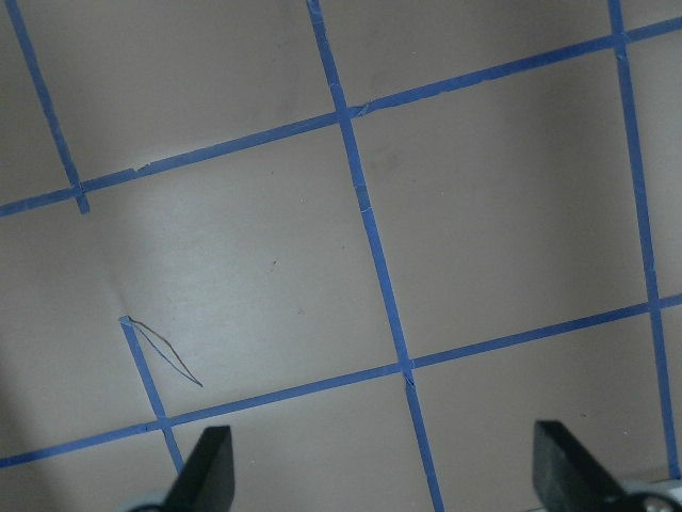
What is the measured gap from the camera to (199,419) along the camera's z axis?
1.610 feet

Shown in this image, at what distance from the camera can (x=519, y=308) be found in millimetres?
463

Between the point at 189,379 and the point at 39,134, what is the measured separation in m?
0.258

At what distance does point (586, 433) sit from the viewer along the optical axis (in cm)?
49.1

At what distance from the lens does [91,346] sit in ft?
1.557

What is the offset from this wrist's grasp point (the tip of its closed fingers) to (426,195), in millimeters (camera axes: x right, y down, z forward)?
(62, -111, 281)

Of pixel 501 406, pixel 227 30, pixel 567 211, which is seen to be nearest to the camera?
pixel 227 30

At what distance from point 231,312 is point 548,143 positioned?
32.2cm

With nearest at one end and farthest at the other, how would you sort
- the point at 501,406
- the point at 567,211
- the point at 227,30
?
the point at 227,30 < the point at 567,211 < the point at 501,406

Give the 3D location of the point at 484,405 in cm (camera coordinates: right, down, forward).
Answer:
(13.8, 14.6, 48.5)

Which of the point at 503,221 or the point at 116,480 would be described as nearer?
the point at 503,221

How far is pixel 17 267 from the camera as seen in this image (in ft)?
1.505

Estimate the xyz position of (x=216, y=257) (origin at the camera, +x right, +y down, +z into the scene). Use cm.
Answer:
(-11.6, 0.1, 45.5)

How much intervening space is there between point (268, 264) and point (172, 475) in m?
0.246

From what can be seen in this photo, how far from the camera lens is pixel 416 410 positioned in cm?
48.7

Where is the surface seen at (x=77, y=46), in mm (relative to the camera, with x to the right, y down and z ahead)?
(-224, -177, 416)

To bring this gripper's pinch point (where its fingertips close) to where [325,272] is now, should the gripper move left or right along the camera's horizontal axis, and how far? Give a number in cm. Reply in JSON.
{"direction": "left", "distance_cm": 2.8}

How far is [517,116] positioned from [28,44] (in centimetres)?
42.0

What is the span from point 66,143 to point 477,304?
0.396 metres

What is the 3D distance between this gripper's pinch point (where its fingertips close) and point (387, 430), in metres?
0.353

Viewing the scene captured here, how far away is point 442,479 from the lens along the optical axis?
1.651ft

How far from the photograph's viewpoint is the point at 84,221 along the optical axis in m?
0.448

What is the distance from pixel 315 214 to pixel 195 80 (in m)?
0.153

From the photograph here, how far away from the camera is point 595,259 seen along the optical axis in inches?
17.80

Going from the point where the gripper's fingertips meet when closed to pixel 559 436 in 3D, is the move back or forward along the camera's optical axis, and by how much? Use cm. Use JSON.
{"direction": "back", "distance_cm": 2.9}

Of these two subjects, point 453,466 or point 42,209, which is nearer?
point 42,209
